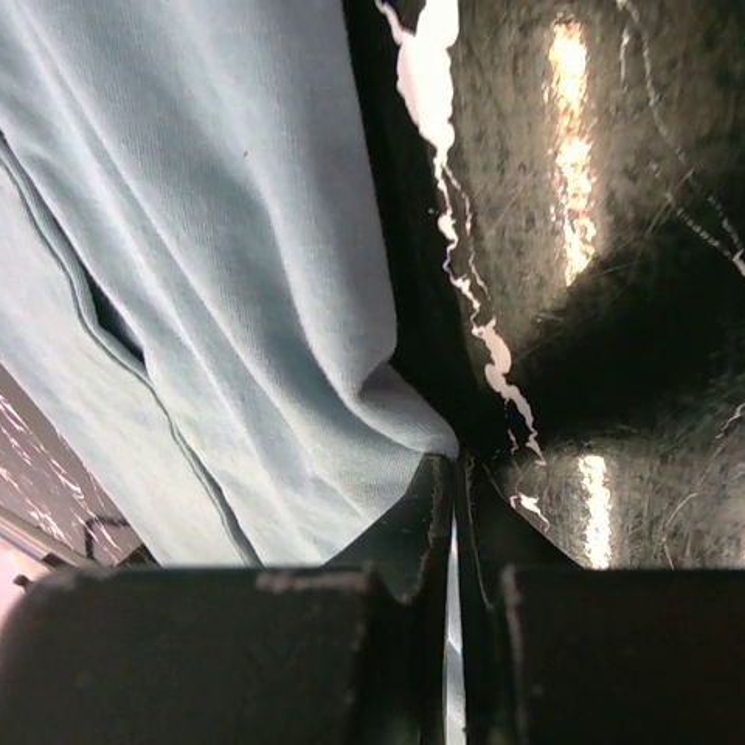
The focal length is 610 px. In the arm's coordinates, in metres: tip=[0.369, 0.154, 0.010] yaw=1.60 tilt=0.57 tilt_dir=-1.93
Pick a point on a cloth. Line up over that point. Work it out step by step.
Cloth: pixel (173, 163)
Spot straight below the gripper: (458, 453)
Error right in the picture ≈ -0.065 m
Error up in the picture ≈ 0.064 m
Picture right, in the arm's axes = (cos(yaw), sin(yaw)) = (cos(1.60), sin(1.60)) = (-0.029, 1.000)
Picture up, in the arm's axes = (-sin(yaw), cos(yaw)) = (-1.000, -0.029)
Move = error right × picture right + error up × picture up = -0.065 × (-0.029, 1.000) + 0.064 × (-1.000, -0.029) = (-0.062, -0.067) m
Target = tip + move = (0.369, 0.154) + (-0.062, -0.067) = (0.307, 0.087) m
Length of the move = √((-0.062)² + (-0.067)²) = 0.091 m
Lined up before moving (within 0.02 m)? 0.091 ≥ 0.02, so no
